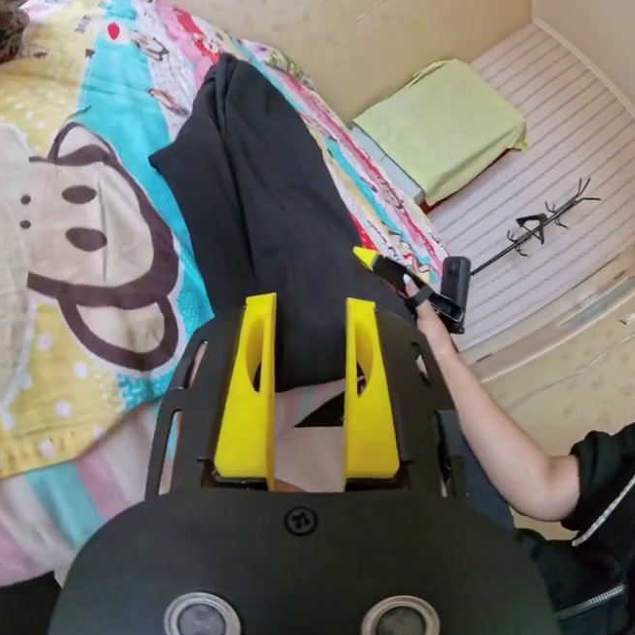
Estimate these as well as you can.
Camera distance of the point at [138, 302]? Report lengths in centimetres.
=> 13.8 cm
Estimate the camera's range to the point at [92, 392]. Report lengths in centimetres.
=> 10.1 cm
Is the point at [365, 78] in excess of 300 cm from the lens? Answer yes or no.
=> no
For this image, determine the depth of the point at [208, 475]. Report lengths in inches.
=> 2.4 in
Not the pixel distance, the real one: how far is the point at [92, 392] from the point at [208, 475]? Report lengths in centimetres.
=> 8.7 cm
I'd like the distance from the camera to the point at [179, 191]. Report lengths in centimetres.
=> 19.1 cm
